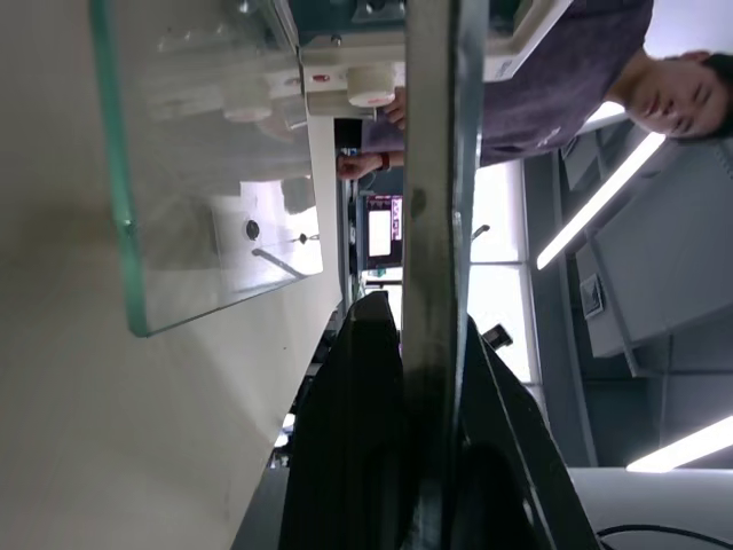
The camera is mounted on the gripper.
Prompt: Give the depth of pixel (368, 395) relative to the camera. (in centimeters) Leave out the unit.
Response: 6.4

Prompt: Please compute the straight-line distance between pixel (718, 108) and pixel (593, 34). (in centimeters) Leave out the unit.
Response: 31.0

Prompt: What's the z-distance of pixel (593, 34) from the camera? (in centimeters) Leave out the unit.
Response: 84.5

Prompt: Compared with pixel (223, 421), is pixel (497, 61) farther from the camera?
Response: yep

